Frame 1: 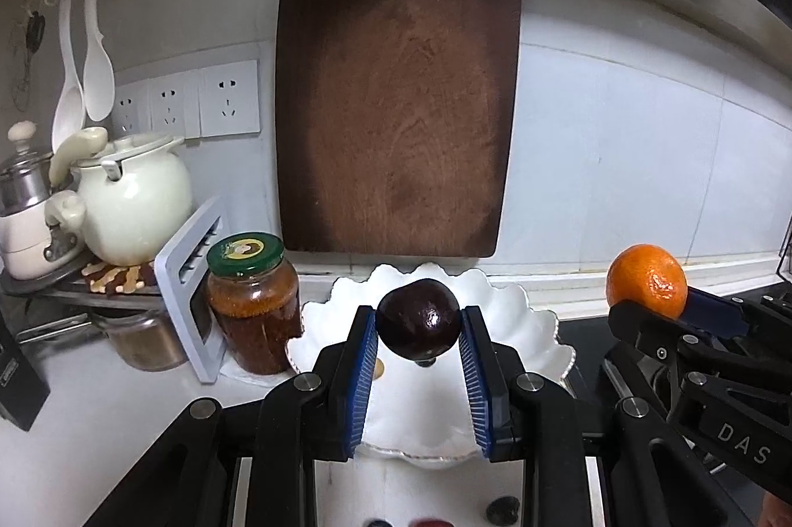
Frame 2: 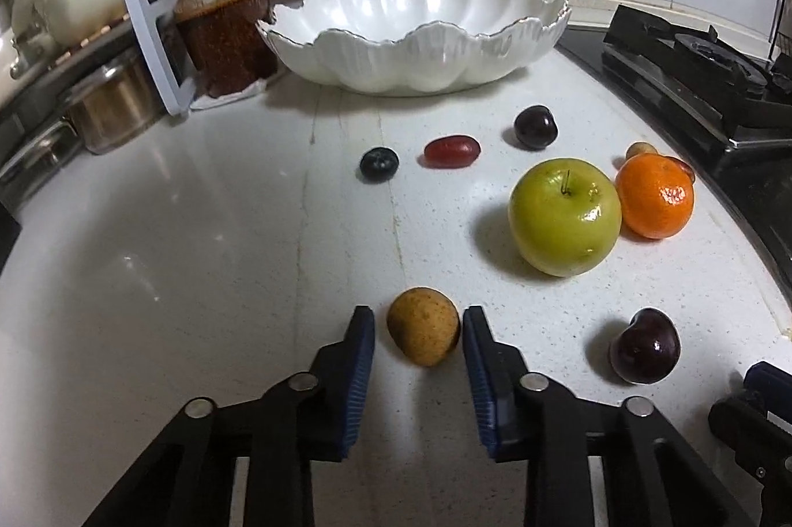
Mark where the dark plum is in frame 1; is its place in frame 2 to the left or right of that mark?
right

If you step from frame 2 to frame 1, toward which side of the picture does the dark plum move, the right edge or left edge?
left edge

